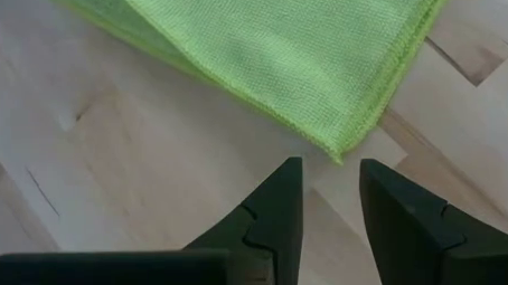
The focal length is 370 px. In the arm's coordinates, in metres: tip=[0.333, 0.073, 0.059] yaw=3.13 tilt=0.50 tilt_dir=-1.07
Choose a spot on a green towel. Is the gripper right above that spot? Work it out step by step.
Green towel: pixel (281, 1)
Spot straight below the gripper: (365, 158)
Gap right in the image ≈ -0.042 m
Gap up in the image ≈ 0.080 m
Image right, in the arm's axes = (cos(yaw), sin(yaw)) = (cos(3.13), sin(3.13)) = (-1.000, 0.012)
Image up, in the arm's axes = (-sin(yaw), cos(yaw)) = (-0.012, -1.000)
Move = gap right × image right + gap up × image up = -0.042 × (-1.000, 0.012) + 0.080 × (-0.012, -1.000) = (0.041, -0.081) m
Goal = tip + move = (0.333, 0.073) + (0.041, -0.081) = (0.374, -0.008) m
Length of the move = √(0.041² + (-0.081)²) = 0.091 m
Lined up (within 0.02 m)? 0.091 ≥ 0.02, so no
